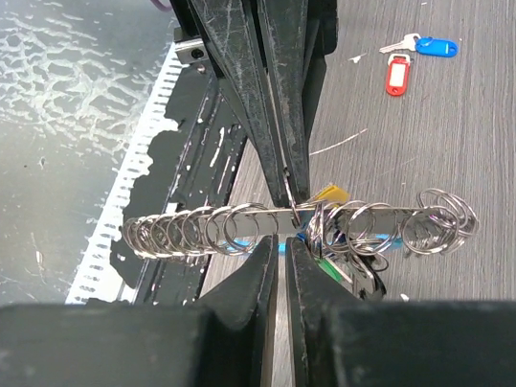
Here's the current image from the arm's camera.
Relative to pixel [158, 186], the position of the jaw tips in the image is lower.
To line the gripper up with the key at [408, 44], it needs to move 14.7 cm right.
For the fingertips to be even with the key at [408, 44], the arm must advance 34.8 cm.
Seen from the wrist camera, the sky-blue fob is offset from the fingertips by 16.8 cm right.
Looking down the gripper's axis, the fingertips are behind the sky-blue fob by 34.1 cm.
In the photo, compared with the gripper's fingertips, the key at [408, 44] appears higher.
